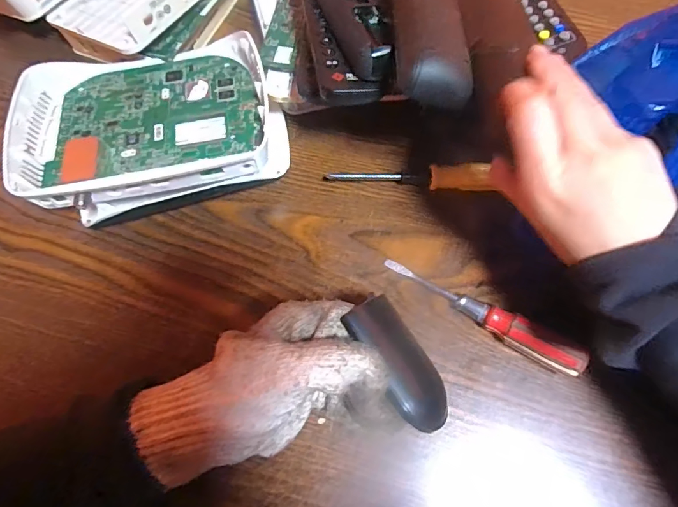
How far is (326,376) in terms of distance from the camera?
8.61 inches

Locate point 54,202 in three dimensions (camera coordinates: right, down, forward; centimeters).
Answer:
(-19.7, -3.6, 29.7)

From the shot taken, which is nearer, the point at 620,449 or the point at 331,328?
the point at 331,328

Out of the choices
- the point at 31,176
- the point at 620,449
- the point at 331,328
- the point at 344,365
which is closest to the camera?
the point at 344,365

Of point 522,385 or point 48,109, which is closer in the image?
point 522,385

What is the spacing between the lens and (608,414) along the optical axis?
0.923 ft

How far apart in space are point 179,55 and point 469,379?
0.34m

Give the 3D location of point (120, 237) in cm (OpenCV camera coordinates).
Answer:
(-17.0, -1.4, 33.6)

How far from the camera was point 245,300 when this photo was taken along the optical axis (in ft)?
1.06

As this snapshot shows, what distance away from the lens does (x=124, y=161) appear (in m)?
0.32

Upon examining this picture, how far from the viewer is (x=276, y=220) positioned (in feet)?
1.10

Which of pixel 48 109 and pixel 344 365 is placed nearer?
pixel 344 365

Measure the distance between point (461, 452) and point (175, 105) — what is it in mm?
323

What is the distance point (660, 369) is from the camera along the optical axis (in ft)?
0.69

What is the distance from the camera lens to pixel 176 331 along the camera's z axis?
12.75 inches

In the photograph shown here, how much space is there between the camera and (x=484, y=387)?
0.29 m

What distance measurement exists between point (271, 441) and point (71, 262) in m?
0.21

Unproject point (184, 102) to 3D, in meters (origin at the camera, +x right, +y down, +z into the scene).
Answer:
(-0.121, -0.119, 0.327)

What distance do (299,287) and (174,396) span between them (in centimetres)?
11.4

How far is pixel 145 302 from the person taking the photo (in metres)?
0.33

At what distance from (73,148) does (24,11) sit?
0.15m

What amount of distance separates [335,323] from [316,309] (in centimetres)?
1.4

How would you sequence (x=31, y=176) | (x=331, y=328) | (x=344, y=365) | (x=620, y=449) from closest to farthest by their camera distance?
1. (x=344, y=365)
2. (x=331, y=328)
3. (x=620, y=449)
4. (x=31, y=176)
